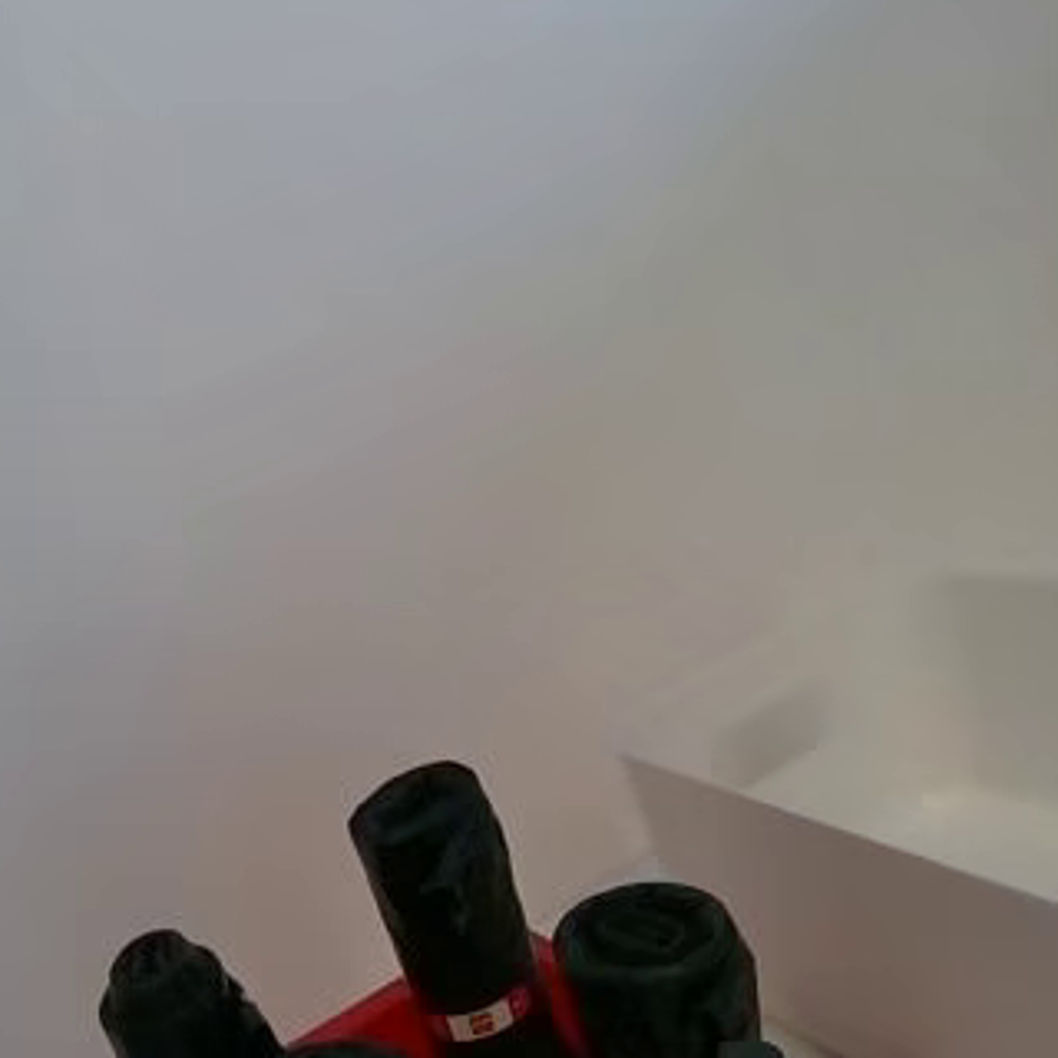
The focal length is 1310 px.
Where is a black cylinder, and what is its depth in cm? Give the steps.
Location: (428, 831)
Edges: (425, 1011), (536, 968)
Span in the image = sqrt((536 - 425)**2 + (1011 - 968)**2) = 119 px
Real span ~ 3.9 cm
Distance from the camera = focal length * real span / span in the image = 1310 * 3.9 / 119 = 42.9 cm
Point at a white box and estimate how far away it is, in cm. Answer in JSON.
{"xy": [897, 781], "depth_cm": 60.6}
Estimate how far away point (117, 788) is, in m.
0.52
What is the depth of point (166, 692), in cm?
52.6
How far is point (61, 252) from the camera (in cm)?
47.7
